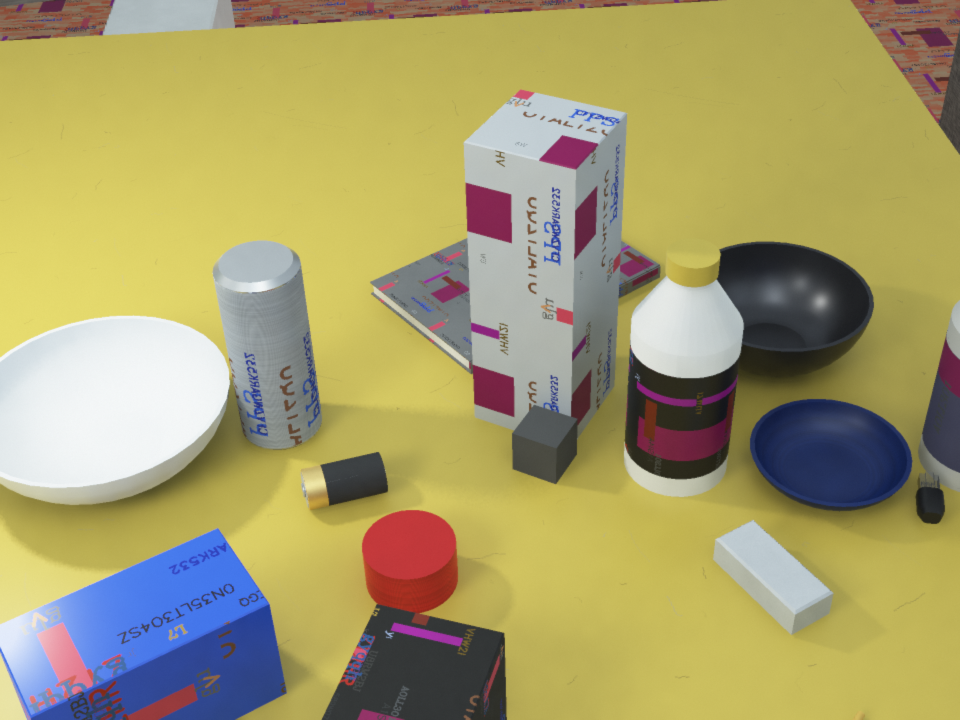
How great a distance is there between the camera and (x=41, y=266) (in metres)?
1.033

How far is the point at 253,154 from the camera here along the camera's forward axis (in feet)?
3.811

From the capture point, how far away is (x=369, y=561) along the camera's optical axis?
2.431 ft

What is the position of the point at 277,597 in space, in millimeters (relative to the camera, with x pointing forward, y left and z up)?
(761, 117, -138)

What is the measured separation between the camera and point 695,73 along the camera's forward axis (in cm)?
125.9

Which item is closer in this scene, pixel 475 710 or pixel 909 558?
pixel 475 710

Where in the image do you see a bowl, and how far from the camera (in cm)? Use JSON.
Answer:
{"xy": [830, 454], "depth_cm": 83.5}

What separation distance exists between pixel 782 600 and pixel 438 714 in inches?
8.76

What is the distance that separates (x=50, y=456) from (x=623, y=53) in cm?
71.2

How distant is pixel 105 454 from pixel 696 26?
782 millimetres

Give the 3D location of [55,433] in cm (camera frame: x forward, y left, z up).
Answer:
(87.1, 28.1, -4.9)

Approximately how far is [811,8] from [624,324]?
58.5cm

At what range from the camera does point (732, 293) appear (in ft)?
3.116

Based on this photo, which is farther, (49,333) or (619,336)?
(619,336)

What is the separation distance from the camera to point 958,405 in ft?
2.557

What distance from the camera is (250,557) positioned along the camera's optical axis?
78.6 centimetres

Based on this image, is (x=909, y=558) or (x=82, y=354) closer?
(x=909, y=558)

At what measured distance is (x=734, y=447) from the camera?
0.849 m

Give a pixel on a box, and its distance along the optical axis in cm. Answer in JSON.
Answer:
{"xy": [150, 643], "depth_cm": 64.3}
